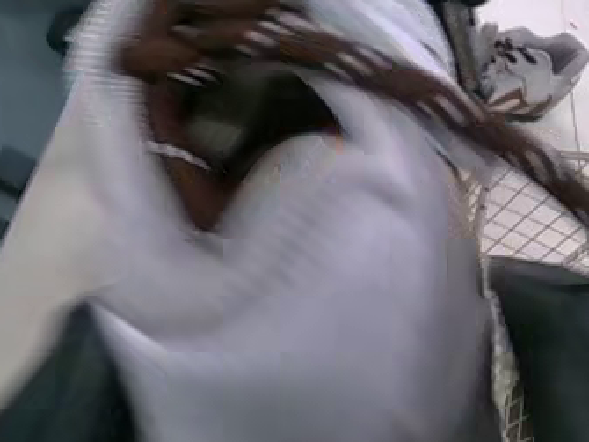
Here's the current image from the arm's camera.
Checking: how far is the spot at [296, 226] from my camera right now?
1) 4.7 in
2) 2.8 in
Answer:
2) 2.8 in
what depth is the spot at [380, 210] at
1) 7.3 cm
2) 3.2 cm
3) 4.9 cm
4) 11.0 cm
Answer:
1) 7.3 cm
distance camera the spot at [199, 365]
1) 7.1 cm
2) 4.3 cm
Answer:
1) 7.1 cm
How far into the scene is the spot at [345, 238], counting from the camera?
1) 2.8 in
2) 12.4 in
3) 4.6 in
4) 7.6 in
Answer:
1) 2.8 in
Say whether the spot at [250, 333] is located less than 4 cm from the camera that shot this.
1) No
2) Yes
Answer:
1) No
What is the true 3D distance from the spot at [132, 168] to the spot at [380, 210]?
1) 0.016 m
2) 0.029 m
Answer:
2) 0.029 m
